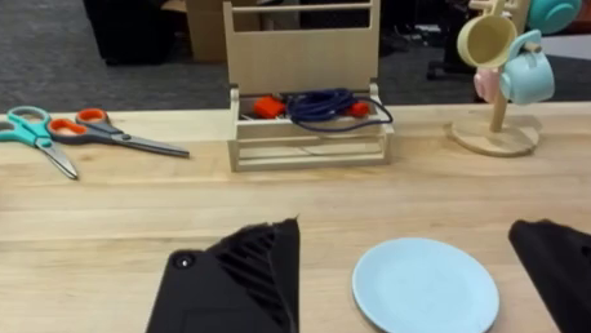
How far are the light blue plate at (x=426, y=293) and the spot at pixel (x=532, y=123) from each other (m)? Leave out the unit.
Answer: 0.353
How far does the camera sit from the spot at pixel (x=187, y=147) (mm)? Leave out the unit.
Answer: 587
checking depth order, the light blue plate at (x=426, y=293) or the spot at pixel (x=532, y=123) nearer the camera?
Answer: light blue plate at (x=426, y=293)
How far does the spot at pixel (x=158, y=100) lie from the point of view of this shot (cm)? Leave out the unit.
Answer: 231.9
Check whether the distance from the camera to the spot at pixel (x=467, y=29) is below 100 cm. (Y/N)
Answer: Y
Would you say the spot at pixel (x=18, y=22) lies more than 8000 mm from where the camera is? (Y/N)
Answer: N
